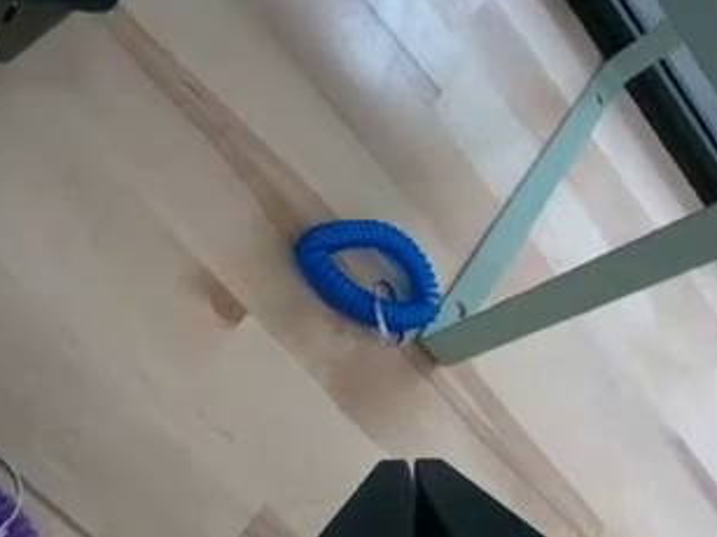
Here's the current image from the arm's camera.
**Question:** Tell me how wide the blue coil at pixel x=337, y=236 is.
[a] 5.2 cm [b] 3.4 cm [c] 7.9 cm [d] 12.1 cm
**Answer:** [a]

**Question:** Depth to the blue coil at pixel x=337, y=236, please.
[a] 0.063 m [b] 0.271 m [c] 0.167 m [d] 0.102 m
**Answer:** [b]

